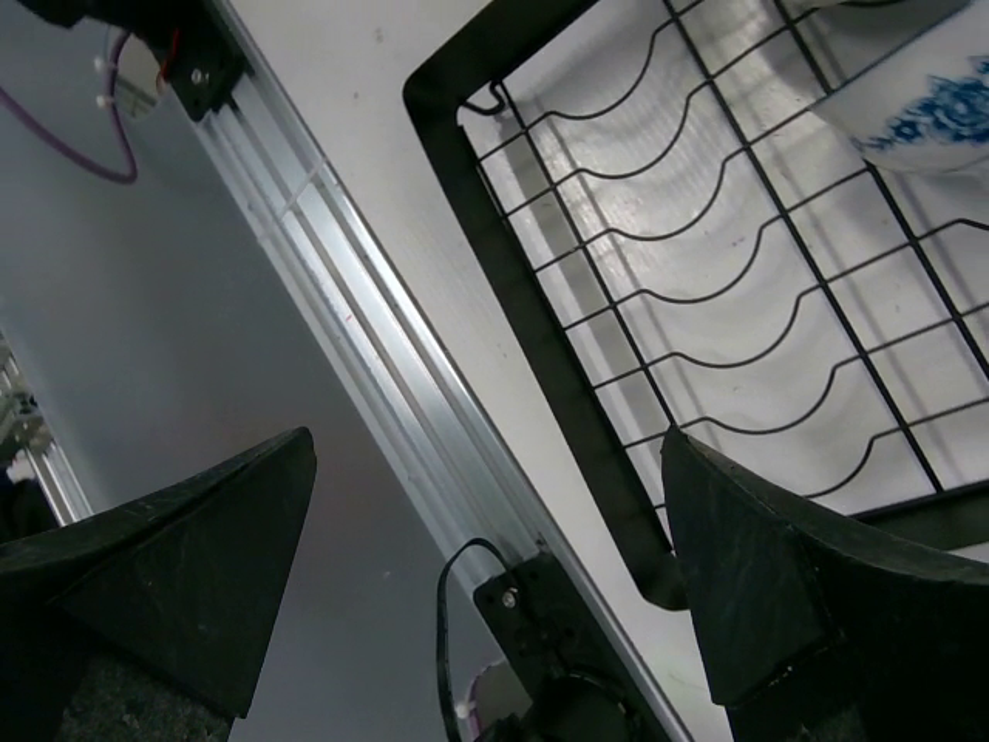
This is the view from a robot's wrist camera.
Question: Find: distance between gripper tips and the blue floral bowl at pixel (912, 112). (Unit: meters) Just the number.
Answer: 0.162

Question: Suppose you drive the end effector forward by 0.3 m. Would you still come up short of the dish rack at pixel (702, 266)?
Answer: No.

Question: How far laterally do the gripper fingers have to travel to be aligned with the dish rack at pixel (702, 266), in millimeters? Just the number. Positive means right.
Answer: 101

